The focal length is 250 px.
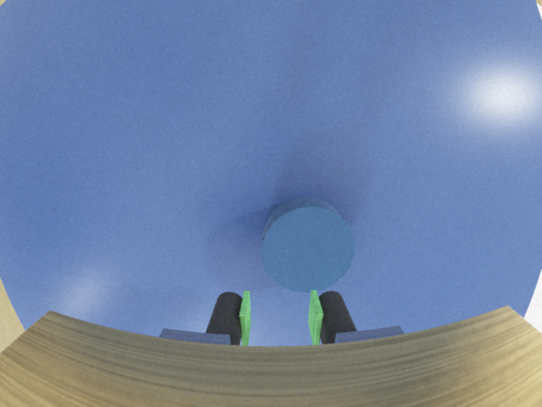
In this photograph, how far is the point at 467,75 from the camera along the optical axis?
12.0 cm

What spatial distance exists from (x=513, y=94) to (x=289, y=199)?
0.20m

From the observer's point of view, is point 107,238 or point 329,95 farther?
point 107,238

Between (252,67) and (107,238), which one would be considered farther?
(107,238)

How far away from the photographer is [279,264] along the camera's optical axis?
0.419ft

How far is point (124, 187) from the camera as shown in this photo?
142mm

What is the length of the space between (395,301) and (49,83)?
0.30 m

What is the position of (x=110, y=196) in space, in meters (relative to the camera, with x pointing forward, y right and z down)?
(0.144, -0.105, -0.005)

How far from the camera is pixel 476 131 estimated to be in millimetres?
128

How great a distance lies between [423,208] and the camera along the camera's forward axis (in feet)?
0.47

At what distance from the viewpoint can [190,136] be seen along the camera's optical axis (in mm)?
135

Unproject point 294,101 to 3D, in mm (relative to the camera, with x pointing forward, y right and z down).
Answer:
(130, 13, -55)

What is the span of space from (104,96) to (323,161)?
14.3 centimetres

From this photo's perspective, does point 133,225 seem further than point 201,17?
Yes

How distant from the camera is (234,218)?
145 millimetres

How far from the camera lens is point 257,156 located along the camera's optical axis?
137 mm

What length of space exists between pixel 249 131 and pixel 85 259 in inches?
6.12

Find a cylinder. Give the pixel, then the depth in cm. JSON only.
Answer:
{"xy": [306, 245], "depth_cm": 12.5}
